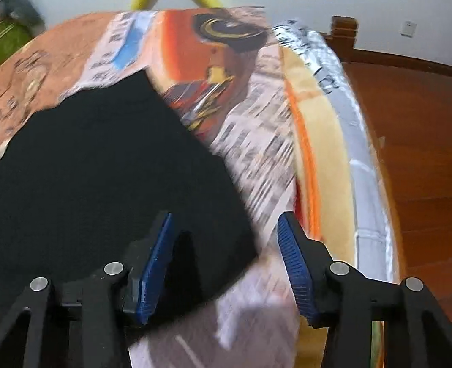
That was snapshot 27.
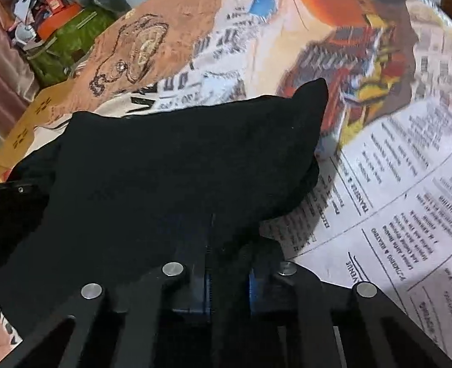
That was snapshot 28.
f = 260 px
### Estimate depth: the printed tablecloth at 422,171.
0.107 m

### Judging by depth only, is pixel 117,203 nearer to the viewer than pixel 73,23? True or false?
true

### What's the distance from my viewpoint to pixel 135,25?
0.488 m

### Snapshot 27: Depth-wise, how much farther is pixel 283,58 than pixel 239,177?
0.175 m

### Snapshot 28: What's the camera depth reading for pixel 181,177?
0.162 m

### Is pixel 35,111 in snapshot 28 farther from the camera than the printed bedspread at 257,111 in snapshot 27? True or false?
true

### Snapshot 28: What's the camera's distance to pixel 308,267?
0.113 m

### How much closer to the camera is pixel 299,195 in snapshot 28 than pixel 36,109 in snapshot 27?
0.256 m

